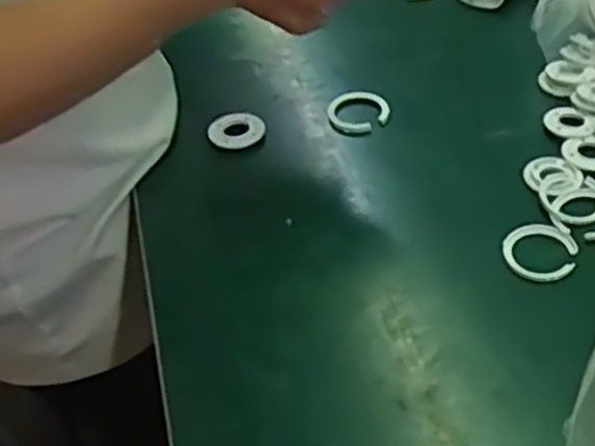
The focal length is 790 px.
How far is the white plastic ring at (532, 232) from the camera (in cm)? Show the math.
Opposite edges: (501, 252), (578, 252)
Actual size ≈ 5.4 cm
Size in pixels = 578 − 501 = 77 px
Distance = focal length × actual size ÷ size in pixels = 790 × 5.4 ÷ 77 = 55.4 cm
